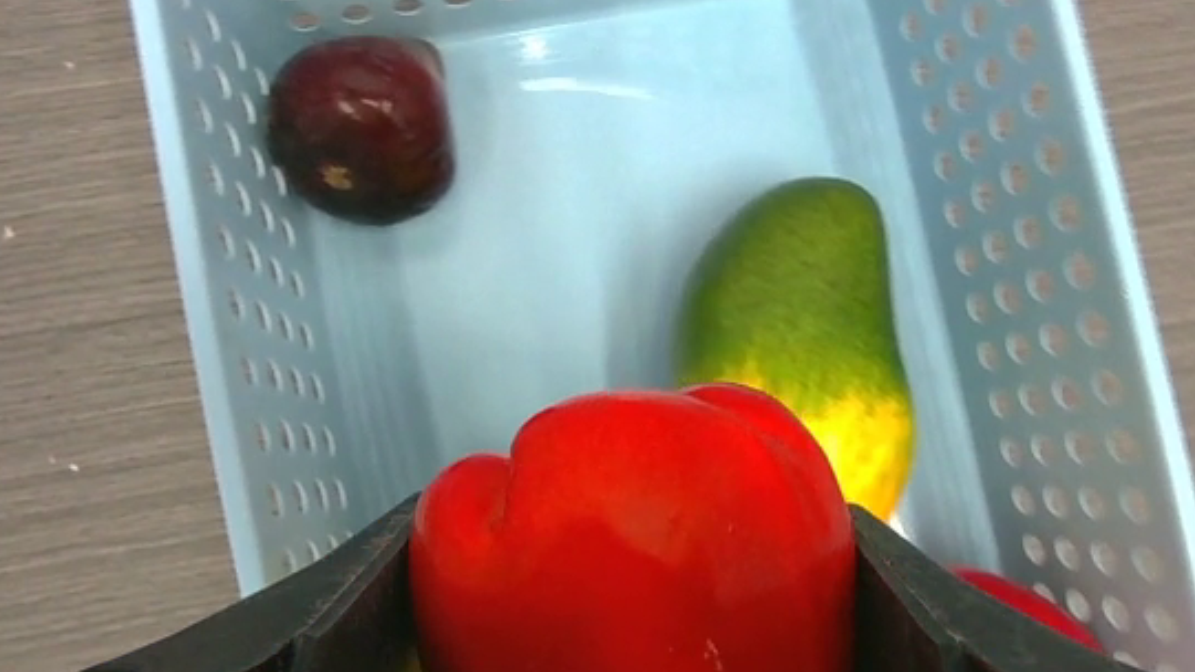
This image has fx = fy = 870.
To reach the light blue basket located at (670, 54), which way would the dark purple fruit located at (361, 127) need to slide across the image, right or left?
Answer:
Right
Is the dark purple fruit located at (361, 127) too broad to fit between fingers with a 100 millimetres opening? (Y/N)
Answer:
N
